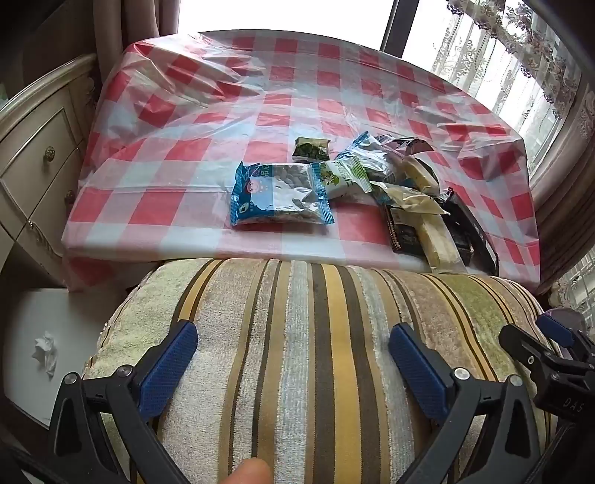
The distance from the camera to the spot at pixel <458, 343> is 4.2 inches.
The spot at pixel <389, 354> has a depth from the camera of 4.0 inches.
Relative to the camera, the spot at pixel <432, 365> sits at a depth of 2.8 inches.
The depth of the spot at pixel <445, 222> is 9.7 inches.
